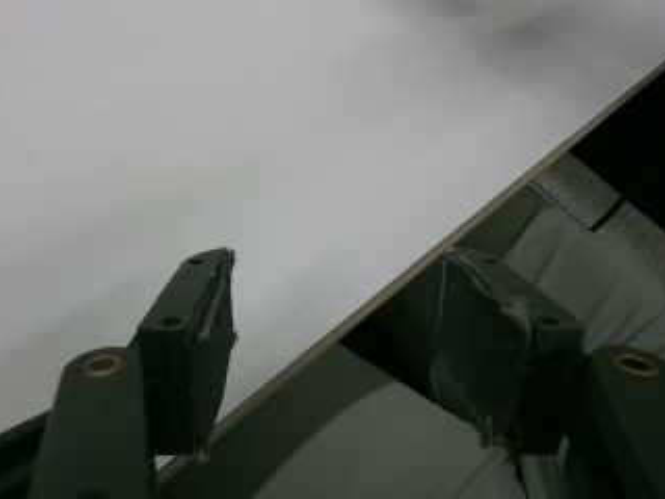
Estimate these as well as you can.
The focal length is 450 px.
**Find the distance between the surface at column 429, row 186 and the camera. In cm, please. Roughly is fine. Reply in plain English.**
The distance between the lens and the surface at column 429, row 186 is 23 cm.

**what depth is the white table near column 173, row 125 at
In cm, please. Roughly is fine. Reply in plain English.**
The white table near column 173, row 125 has a depth from the camera of 20 cm.

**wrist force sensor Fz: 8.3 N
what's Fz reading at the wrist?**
8.3 N

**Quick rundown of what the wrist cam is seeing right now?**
A plain white surface with a thin tan edge fills the upper left, and its edge runs diagonally across the frame. Two dark gripper fingers with worn, frayed inner faces stick up from the bottom. Past the edge there's grey-green material and some dark areas, with a speckled grey patch at the right.

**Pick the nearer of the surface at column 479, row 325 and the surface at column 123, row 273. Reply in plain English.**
Of the surface at column 123, row 273 and the surface at column 479, row 325, the one nearer the lens is the surface at column 479, row 325.

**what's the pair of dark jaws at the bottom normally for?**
Gripping and holding objects

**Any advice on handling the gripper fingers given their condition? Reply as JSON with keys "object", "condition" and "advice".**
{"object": "gripper fingers", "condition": "inner faces look ragged and frayed", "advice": "inspect and clean or replace the pads before relying on them for delicate grasps"}

